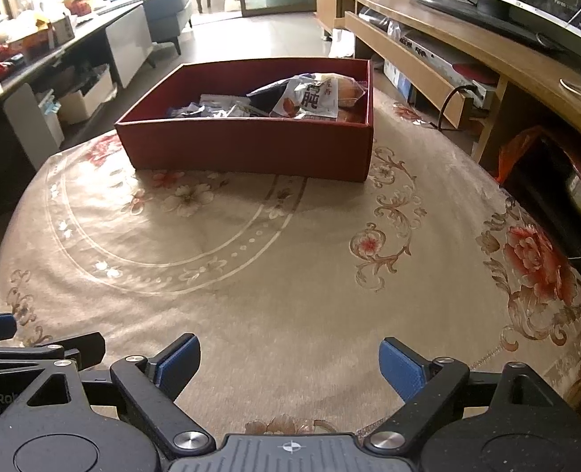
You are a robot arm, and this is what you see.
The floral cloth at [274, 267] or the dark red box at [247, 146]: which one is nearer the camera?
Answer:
the floral cloth
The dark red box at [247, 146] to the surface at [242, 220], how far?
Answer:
75 millimeters
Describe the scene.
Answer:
A dark red open box holding some plastic-wrapped items sits at the far side of a surface covered with a beige floral cloth. Black and blue gripper parts are visible along the bottom edge. Wooden furniture is on the right, and more clutter can be seen on the left.
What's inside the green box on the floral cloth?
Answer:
The box is dark red; it holds plastic-wrapped items.
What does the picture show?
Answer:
A gripper faces a table covered in a beige floral cloth, with an open dark red box of packaged items on it.
